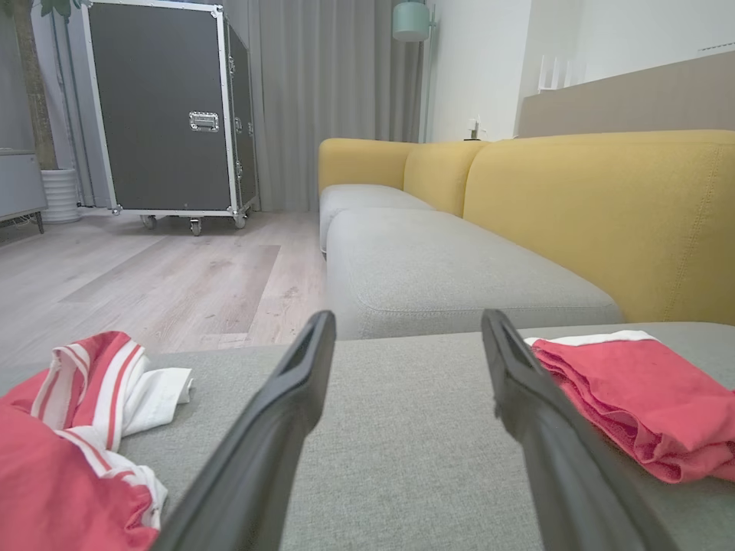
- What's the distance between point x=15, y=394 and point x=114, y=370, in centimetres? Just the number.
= 6.1
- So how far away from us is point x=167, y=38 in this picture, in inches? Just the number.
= 84.3
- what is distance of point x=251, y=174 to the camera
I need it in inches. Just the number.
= 121.0
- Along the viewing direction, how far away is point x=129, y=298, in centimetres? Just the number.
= 149.5
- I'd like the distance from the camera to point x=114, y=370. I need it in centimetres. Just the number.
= 30.6
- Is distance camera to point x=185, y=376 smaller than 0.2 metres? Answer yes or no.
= No
